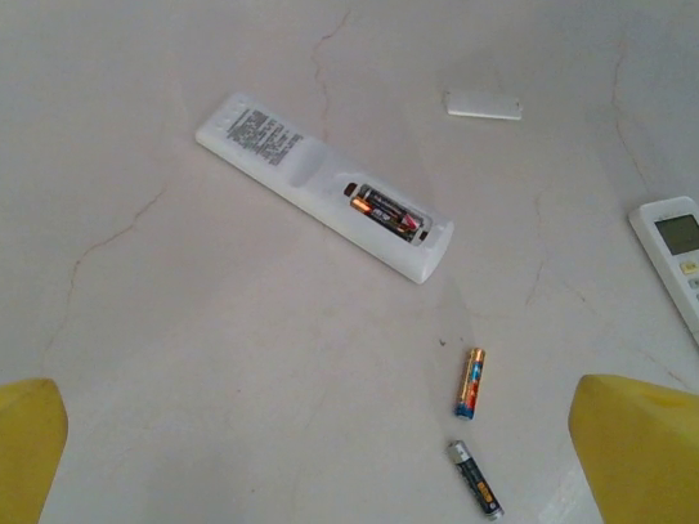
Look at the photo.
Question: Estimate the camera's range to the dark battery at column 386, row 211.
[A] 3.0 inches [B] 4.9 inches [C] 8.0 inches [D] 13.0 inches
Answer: [D]

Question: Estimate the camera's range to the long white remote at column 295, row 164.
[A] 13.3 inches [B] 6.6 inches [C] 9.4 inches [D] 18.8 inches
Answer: [A]

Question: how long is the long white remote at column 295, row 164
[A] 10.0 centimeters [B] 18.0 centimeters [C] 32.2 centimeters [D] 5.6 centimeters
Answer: [B]

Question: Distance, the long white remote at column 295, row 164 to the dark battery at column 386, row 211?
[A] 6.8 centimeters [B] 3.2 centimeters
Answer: [A]

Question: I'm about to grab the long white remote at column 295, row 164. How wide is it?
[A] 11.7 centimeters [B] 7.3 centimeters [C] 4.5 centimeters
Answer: [C]

